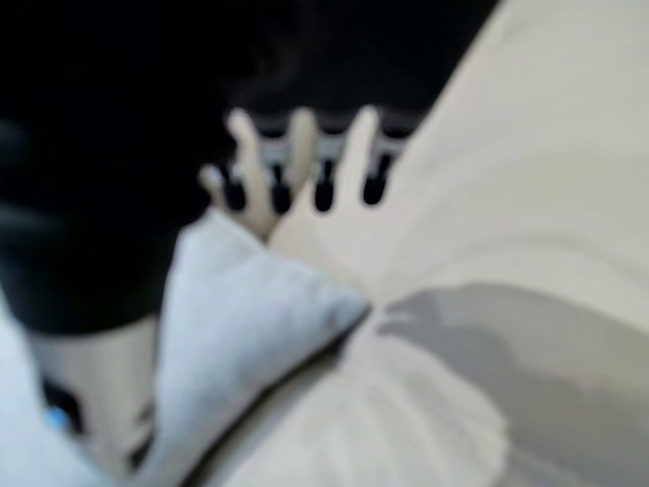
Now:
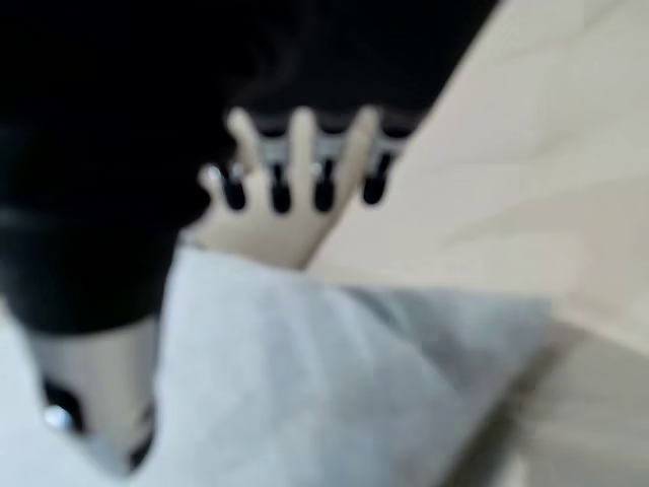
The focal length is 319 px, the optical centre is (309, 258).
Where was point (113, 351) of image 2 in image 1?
on the gripper
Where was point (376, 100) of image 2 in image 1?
on the gripper
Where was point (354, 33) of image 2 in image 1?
on the gripper
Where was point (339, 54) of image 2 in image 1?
on the gripper
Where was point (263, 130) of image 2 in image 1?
on the gripper
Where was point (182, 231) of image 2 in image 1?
on the gripper
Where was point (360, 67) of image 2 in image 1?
on the gripper
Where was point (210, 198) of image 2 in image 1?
on the gripper
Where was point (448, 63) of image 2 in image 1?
on the gripper
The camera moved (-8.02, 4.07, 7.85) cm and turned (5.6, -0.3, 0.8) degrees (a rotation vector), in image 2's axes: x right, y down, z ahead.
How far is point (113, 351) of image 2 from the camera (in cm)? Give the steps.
In image 1: it moves with the camera, so can't triangulate
Estimated depth ≈ 6.5 cm
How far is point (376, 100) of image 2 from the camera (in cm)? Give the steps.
In image 1: it moves with the camera, so can't triangulate
Estimated depth ≈ 8.3 cm
